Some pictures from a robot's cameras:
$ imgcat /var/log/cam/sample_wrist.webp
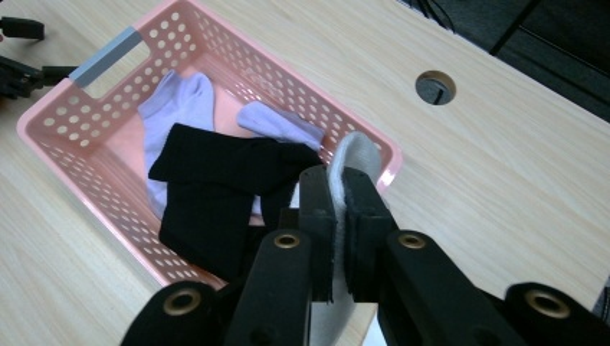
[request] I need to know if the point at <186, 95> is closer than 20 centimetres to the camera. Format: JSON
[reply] {"estimate": false}
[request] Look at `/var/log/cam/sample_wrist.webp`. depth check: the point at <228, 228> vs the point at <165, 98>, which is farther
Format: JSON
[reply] {"estimate": "point at <165, 98>"}
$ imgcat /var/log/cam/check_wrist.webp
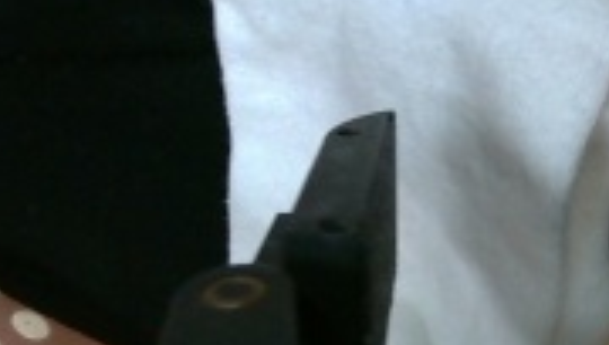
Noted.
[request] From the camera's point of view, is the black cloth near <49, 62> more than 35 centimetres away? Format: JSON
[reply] {"estimate": false}
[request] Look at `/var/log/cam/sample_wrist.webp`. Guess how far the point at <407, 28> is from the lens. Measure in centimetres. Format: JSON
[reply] {"estimate_cm": 40.9}
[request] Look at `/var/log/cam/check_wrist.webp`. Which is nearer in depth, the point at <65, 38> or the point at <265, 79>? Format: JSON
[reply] {"estimate": "point at <265, 79>"}
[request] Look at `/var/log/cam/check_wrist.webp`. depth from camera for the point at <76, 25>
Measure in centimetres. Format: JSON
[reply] {"estimate_cm": 16.7}
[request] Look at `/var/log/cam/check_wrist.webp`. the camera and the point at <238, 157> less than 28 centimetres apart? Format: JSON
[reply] {"estimate": true}
